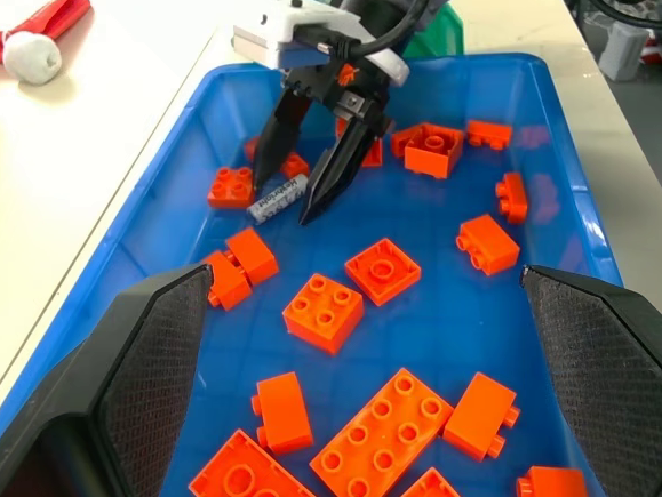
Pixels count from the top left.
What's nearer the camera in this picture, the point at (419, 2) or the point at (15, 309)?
The point at (419, 2).

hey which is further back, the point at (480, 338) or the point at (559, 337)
The point at (480, 338) sits farther back.

